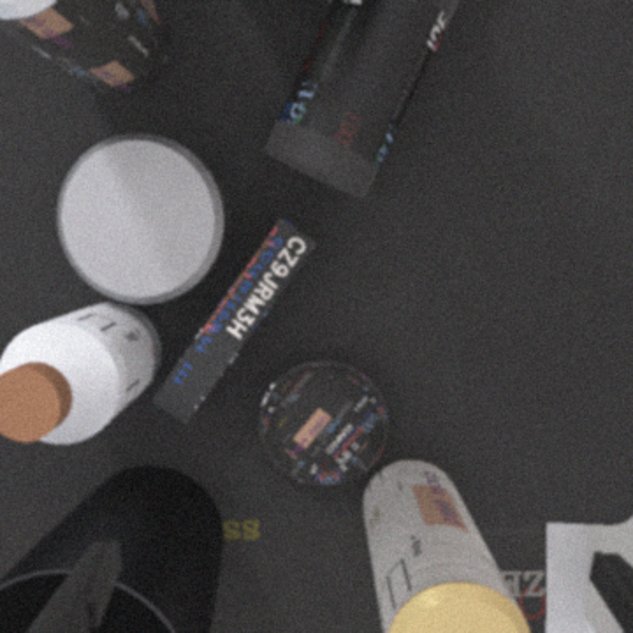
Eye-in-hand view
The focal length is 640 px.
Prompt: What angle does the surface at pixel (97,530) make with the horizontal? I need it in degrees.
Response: Around 87 deg.

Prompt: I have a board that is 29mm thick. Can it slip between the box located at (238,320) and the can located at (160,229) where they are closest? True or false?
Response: False.

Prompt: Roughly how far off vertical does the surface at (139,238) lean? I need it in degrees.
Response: Around 90 deg.

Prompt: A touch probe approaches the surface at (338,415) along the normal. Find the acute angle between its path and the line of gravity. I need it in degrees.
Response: Around 0 deg.

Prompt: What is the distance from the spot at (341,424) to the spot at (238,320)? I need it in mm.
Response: Around 87mm.

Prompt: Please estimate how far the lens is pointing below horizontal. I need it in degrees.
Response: Around 82 deg.

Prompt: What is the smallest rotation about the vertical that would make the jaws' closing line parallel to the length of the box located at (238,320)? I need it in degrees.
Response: Around 55 deg.

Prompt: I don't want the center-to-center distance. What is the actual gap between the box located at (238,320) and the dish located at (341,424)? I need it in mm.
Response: Around 25mm.

